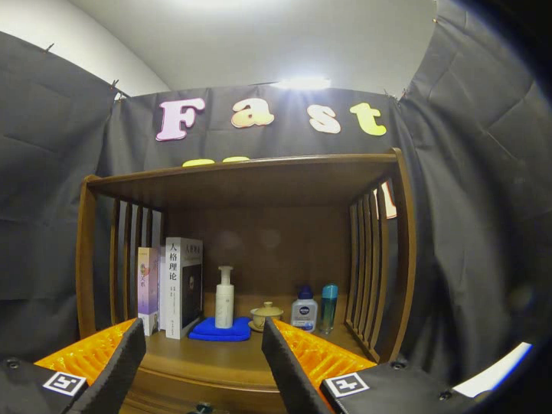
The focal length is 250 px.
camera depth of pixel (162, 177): 37.8 cm
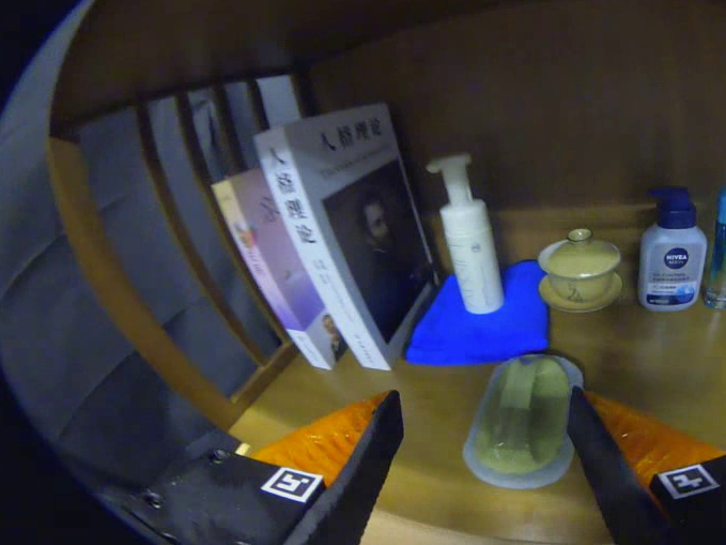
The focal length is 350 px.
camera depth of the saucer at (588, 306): 27.5 cm
